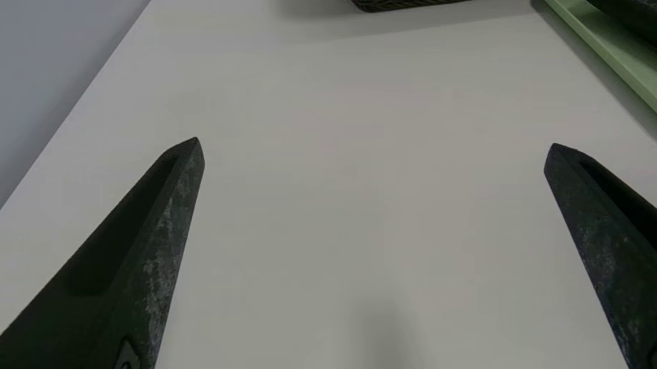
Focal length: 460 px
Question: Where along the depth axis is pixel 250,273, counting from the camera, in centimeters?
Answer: 23.9 cm.

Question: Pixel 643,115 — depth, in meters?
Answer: 0.285 m.

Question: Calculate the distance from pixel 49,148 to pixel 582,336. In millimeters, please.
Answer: 372 mm.

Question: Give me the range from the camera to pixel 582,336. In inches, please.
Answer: 7.4 in.

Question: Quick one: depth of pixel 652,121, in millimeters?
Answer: 279 mm.

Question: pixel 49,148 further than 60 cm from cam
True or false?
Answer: False.

